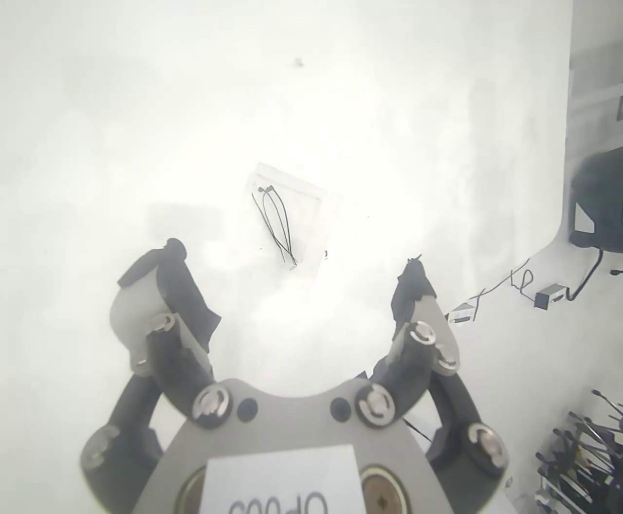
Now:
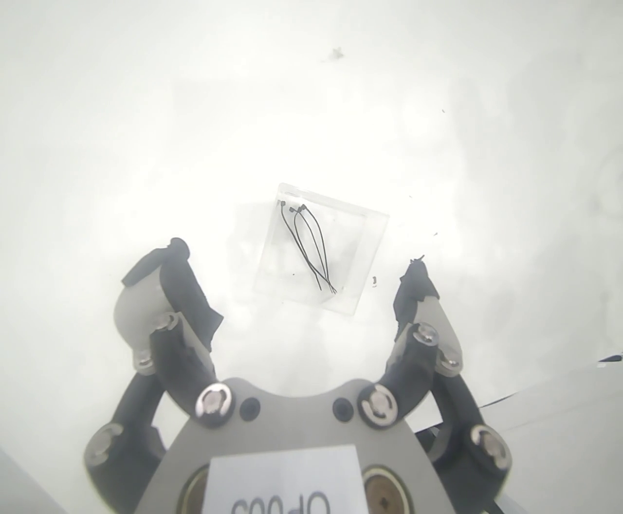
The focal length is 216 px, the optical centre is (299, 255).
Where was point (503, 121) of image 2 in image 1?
[408, 138]
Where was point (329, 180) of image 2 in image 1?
[292, 167]
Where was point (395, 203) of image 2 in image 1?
[341, 190]
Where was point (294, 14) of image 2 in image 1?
[264, 19]
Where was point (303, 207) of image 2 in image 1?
[271, 188]
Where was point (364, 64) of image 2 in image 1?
[319, 76]
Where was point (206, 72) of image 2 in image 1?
[178, 48]
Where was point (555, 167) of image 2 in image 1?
[436, 174]
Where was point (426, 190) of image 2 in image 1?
[362, 182]
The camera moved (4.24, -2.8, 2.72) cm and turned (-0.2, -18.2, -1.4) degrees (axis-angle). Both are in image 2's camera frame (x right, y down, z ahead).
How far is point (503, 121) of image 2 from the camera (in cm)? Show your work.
Match in image 1: (408, 138)
Lens distortion: small
Without the rotation = (408, 138) rotated by (0.2, 18.2, 1.4) degrees = (519, 110)
Disparity in x = 519 - 503 = 16 px
Pixels from centre = 519 - 299 = 220 px
Depth = (focal length * move right - pixels from centre * move ahead) / disparity = (216 * 4.24 - 220 * 2.72) / 16 = (915.84 - 598.4) / 16 = 317.44 / 16 = 19.8 cm
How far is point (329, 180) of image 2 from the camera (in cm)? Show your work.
Match in image 1: (292, 167)
Lens distortion: small
Without the rotation = (292, 167) rotated by (0.2, 18.2, 1.4) degrees = (365, 163)
Disparity in x = 365 - 329 = 36 px
Pixels from centre = 365 - 299 = 66 px
Depth = (focal length * move right - pixels from centre * move ahead) / disparity = (216 * 4.24 - 66 * 2.72) / 36 = (915.84 - 179.52) / 36 = 736.32 / 36 = 20.5 cm
